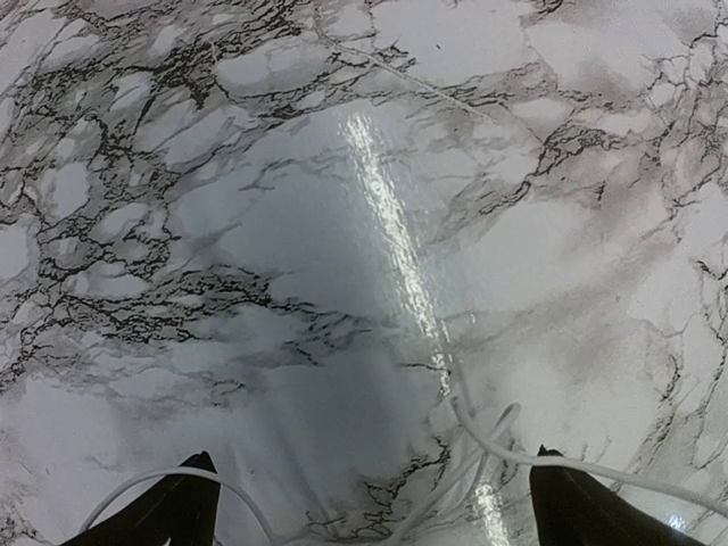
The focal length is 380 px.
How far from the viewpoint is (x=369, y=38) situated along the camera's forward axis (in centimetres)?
11.5

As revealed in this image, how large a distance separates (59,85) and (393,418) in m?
0.189

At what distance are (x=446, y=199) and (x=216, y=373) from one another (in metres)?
0.092

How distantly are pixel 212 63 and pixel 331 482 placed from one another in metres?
0.152

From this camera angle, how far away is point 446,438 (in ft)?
0.386

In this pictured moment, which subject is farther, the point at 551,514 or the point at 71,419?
the point at 71,419

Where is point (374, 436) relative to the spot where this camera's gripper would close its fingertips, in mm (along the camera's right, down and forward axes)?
(0, -3, 24)

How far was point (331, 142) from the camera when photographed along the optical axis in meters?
0.115

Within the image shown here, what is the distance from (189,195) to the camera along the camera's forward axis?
0.115 metres

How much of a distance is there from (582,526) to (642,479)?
94 mm

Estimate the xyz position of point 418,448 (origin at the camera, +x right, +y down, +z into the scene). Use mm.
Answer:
(15, 55, 117)

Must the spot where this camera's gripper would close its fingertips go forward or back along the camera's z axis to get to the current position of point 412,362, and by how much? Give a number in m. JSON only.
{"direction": "forward", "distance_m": 0.024}

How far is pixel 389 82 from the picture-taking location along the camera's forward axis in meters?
0.116

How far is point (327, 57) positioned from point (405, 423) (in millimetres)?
124

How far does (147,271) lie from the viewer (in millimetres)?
115

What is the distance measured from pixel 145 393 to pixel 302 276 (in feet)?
0.233

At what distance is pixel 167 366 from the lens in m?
0.115

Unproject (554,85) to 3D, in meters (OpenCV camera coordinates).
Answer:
(0.067, -0.071, 0.117)

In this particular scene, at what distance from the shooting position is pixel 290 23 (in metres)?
0.114

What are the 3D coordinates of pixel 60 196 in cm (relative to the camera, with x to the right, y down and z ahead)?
(-12.1, -3.3, 11.3)

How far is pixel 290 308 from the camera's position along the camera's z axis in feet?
0.380

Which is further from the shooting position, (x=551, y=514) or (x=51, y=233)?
(x=51, y=233)

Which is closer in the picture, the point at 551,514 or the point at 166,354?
the point at 551,514

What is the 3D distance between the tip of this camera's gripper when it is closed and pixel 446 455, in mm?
35

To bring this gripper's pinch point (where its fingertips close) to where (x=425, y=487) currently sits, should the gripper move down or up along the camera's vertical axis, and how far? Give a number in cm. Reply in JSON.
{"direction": "down", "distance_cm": 1.7}
